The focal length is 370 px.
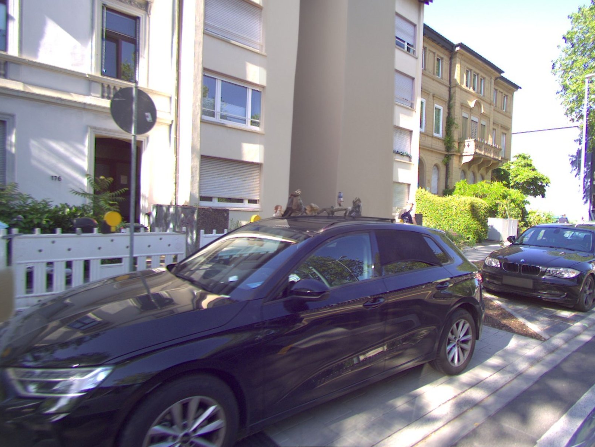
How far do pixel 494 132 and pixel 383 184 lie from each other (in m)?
14.0

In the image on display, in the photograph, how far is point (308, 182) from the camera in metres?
16.3

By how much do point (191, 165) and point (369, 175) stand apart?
953cm

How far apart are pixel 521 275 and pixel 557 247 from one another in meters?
1.07

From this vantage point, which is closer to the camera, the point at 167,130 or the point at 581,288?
the point at 581,288

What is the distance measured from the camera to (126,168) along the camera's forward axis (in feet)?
47.6

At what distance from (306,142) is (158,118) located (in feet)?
37.0

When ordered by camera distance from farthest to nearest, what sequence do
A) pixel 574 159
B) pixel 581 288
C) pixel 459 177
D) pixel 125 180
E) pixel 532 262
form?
pixel 574 159 → pixel 459 177 → pixel 125 180 → pixel 532 262 → pixel 581 288

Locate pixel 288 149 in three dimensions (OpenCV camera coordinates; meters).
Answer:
(-0.38, -3.00, 15.46)

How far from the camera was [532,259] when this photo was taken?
6038 mm

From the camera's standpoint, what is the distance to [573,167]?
4167 centimetres

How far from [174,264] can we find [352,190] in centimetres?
1508

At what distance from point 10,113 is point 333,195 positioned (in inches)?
467

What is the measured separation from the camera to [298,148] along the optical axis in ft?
51.9

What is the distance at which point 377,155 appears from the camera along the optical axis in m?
18.1

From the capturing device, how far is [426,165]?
2231 centimetres

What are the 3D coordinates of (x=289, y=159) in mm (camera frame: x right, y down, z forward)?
(-320, -2600, 15569)

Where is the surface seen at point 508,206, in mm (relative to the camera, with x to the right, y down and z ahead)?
(12272, -955, 20908)

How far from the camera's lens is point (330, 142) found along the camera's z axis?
16.9 meters

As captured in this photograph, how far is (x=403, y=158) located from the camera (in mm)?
19248

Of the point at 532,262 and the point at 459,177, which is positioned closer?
the point at 532,262

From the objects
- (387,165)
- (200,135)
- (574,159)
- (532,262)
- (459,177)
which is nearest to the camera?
(532,262)

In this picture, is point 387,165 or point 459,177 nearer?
point 387,165
